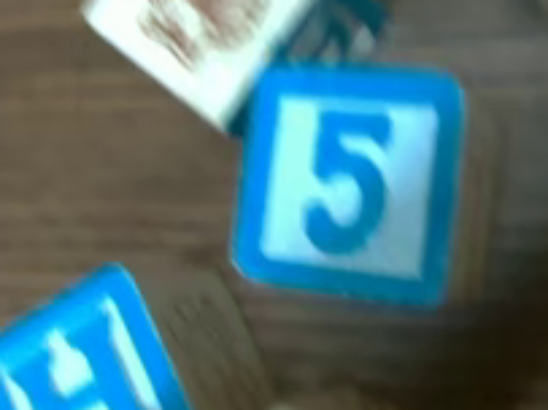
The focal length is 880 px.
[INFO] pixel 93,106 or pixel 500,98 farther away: Pixel 93,106.
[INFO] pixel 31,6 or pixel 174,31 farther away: Pixel 31,6.
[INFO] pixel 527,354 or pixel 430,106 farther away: Pixel 527,354.
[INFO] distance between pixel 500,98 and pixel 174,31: 0.053 m.
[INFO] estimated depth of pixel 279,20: 0.121 m.
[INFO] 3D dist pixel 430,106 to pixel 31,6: 0.096 m.
